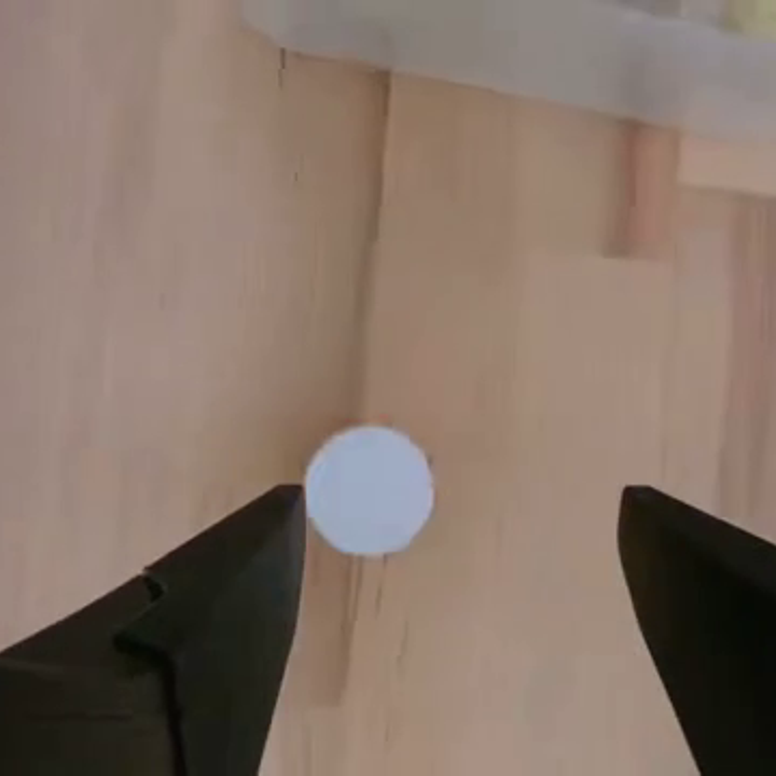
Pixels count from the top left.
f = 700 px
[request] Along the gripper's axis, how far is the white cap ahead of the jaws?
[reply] 1.3 in
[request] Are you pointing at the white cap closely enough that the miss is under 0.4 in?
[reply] No
